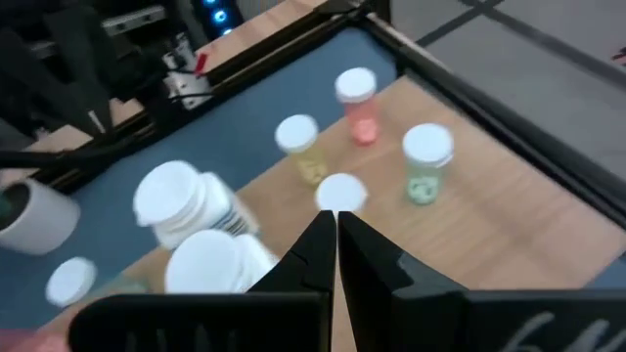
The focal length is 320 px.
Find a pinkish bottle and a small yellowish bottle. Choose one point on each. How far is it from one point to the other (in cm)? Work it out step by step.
Pinkish bottle: pixel (355, 83), depth ≈ 21.3 cm
Small yellowish bottle: pixel (296, 131), depth ≈ 20.6 cm
Difference across the image ≈ 5.1 cm
Depth difference = 21.3 − 20.6 = 0.7 cm
Total distance = √(difference across the image² + depth difference²) = √(5.1² + 0.7²) = 5.1 cm
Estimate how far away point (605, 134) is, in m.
1.159
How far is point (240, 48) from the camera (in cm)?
61.7
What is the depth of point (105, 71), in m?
0.218
